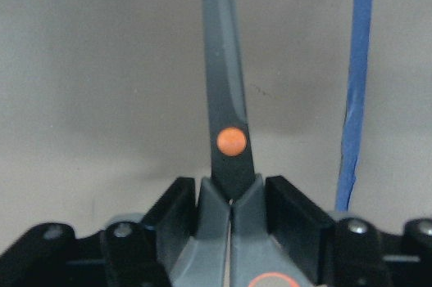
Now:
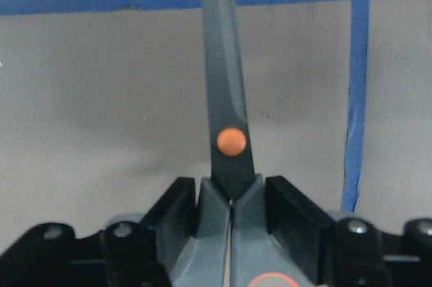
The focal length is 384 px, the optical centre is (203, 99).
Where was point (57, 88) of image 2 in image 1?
[48, 55]
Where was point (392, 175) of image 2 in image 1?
[390, 160]
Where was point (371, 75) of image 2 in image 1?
[373, 53]
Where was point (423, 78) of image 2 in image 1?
[426, 59]
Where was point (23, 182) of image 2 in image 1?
[8, 152]
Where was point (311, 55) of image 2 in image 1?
[312, 29]
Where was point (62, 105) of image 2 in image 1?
[52, 73]
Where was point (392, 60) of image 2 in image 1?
[395, 38]
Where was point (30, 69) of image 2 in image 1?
[20, 34]
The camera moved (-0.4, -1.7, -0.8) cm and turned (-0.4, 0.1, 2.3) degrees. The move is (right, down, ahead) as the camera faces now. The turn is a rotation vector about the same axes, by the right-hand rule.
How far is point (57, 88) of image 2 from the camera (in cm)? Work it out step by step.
Same point in image 1: (48, 55)
Lens distortion: small
Corrected for the turn = (48, 55) rotated by (0.4, -0.1, -2.3) degrees = (45, 59)
Shift in y = 59 - 88 = -29 px
Pixels from centre = 59 - 99 = -40 px
Depth = (focal length * move down - pixels from centre * move ahead) / shift = (384 * (-1.7) - (-40) * (-0.8)) / (-29) = (-652.8 - 32) / (-29) = -684.8 / (-29) = 23.6 cm
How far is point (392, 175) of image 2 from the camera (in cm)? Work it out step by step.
Same point in image 1: (390, 160)
Lens distortion: small
Corrected for the turn = (390, 160) rotated by (0.4, -0.1, -2.3) degrees = (391, 150)
Shift in y = 150 - 175 = -25 px
Pixels from centre = 150 - 99 = 51 px
Depth = (focal length * move down - pixels from centre * move ahead) / shift = (384 * (-1.7) - 51 * (-0.8)) / (-25) = (-652.8 - (-40.8)) / (-25) = -612 / (-25) = 24.5 cm
